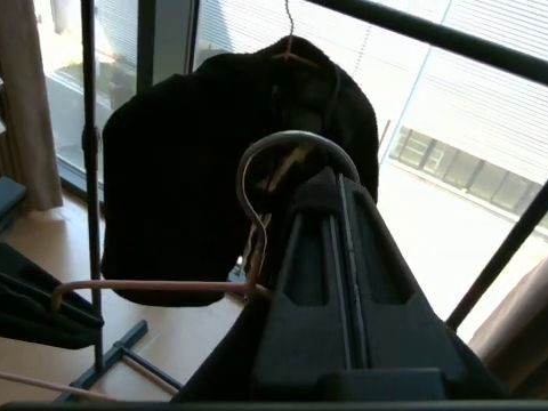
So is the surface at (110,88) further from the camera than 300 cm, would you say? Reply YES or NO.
NO
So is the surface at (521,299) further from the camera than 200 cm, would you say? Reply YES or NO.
NO
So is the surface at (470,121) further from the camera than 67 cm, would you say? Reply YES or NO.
YES
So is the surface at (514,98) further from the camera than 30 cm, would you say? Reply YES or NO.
YES
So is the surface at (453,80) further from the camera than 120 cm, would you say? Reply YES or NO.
NO
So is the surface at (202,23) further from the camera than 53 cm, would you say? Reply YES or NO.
YES
